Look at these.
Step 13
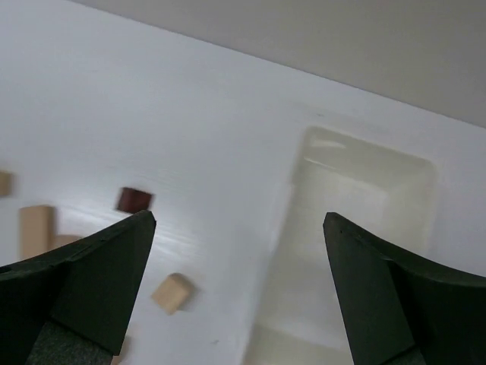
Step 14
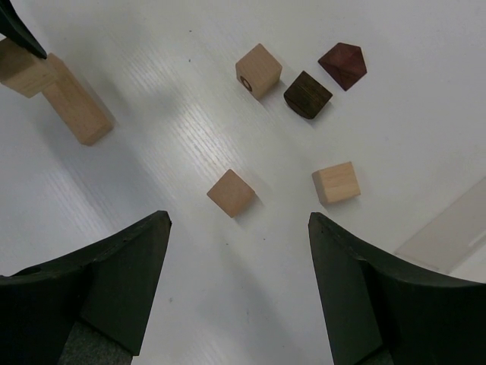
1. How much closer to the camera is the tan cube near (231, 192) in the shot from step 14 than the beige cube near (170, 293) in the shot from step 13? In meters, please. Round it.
0.06
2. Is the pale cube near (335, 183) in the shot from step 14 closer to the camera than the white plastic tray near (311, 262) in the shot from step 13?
yes
